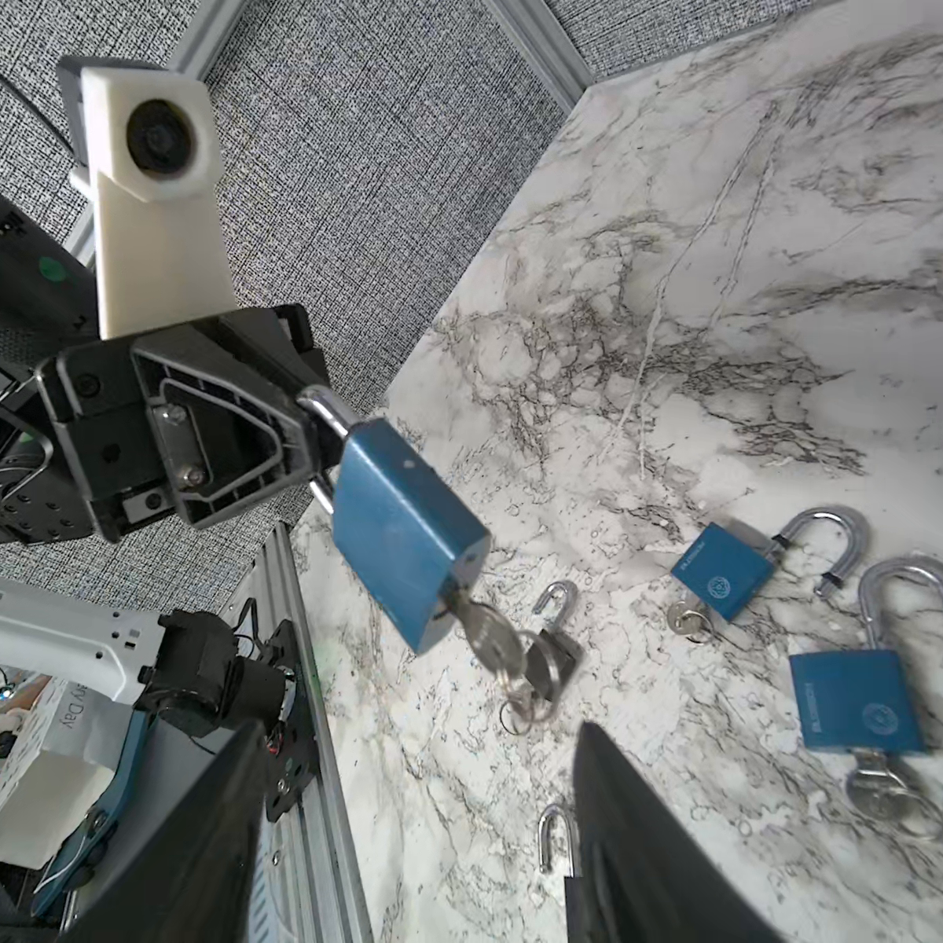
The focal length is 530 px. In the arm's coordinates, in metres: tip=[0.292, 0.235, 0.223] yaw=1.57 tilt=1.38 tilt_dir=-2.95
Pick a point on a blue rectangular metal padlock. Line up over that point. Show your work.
Blue rectangular metal padlock: pixel (400, 532)
Going straight down, the gripper lands at: (831, 909)
Gap right in the image ≈ 0.005 m (as if seen from straight overhead; perspective puts the point's pixel left of the landing spot)
Gap up in the image ≈ 0.039 m
Image right, in the arm's axes = (cos(yaw), sin(yaw)) = (cos(1.57), sin(1.57)) = (0.001, 1.000)
Image up, in the arm's axes = (-sin(yaw), cos(yaw)) = (-1.000, 0.001)
Move = gap right × image right + gap up × image up = 0.005 × (0.001, 1.000) + 0.039 × (-1.000, 0.001) = (-0.039, 0.005) m
Target = tip + move = (0.292, 0.235) + (-0.039, 0.005) = (0.253, 0.240) m
Length of the move = √((-0.039)² + 0.005²) = 0.039 m
Lined up before moving (within 0.02 m)? 0.039 ≥ 0.02, so no
